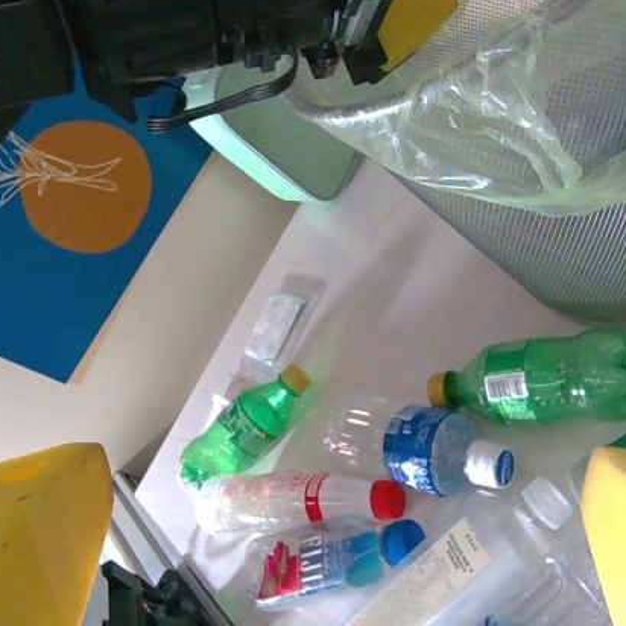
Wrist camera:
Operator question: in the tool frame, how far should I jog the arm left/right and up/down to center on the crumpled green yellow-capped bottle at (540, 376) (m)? 0.132 meters to the right; 0.178 meters down
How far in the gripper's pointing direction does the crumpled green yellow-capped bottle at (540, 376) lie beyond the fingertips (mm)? 257 millimeters
